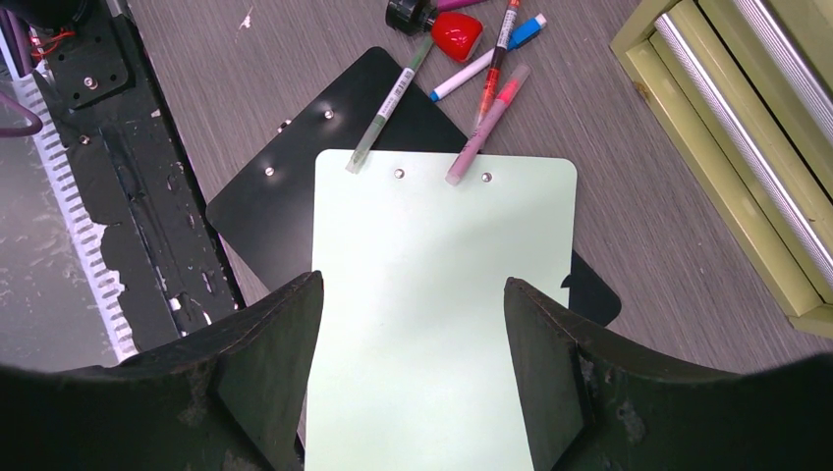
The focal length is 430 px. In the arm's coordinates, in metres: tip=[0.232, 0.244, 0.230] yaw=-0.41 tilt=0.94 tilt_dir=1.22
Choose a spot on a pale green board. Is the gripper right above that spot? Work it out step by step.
Pale green board: pixel (423, 242)
Where the gripper would land: (435, 271)
Gap right in the picture: about -0.010 m
Gap up in the picture: about 0.024 m
Picture right, in the arm's axes = (cos(yaw), sin(yaw)) = (cos(-0.41), sin(-0.41)) = (0.917, -0.399)
Picture up, in the arm's axes = (-sin(yaw), cos(yaw)) = (0.399, 0.917)
Move = gap right * picture right + gap up * picture up = -0.010 * (0.917, -0.399) + 0.024 * (0.399, 0.917) = (0.000, 0.026) m
Goal = tip + move = (0.232, 0.244) + (0.000, 0.026) = (0.232, 0.270) m
Distance to move = sqrt(0.000^2 + 0.026^2) = 0.026 m
Lined up (within 0.02 m)? 0.026 >= 0.02, so no
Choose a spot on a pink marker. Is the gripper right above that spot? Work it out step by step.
Pink marker: pixel (513, 85)
Where the gripper would land: (435, 271)
Gap right in the picture: about 0.065 m
Gap up in the picture: about 0.154 m
Picture right, in the arm's axes = (cos(yaw), sin(yaw)) = (cos(-0.41), sin(-0.41)) = (0.917, -0.399)
Picture up, in the arm's axes = (-sin(yaw), cos(yaw)) = (0.399, 0.917)
Move = gap right * picture right + gap up * picture up = 0.065 * (0.917, -0.399) + 0.154 * (0.399, 0.917) = (0.121, 0.115) m
Goal = tip + move = (0.232, 0.244) + (0.121, 0.115) = (0.353, 0.359) m
Distance to move = sqrt(0.121^2 + 0.115^2) = 0.167 m
Lined up (within 0.02 m)? 0.167 >= 0.02, so no
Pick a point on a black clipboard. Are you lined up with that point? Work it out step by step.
Black clipboard: pixel (258, 213)
Where the gripper would land: (435, 271)
Gap right in the picture: about -0.157 m
Gap up in the picture: about 0.051 m
Picture right, in the arm's axes = (cos(yaw), sin(yaw)) = (cos(-0.41), sin(-0.41)) = (0.917, -0.399)
Picture up, in the arm's axes = (-sin(yaw), cos(yaw)) = (0.399, 0.917)
Move = gap right * picture right + gap up * picture up = -0.157 * (0.917, -0.399) + 0.051 * (0.399, 0.917) = (-0.124, 0.109) m
Goal = tip + move = (0.232, 0.244) + (-0.124, 0.109) = (0.108, 0.353) m
Distance to move = sqrt((-0.124)^2 + 0.109^2) = 0.165 m
Lined up (within 0.02 m)? 0.165 >= 0.02, so no
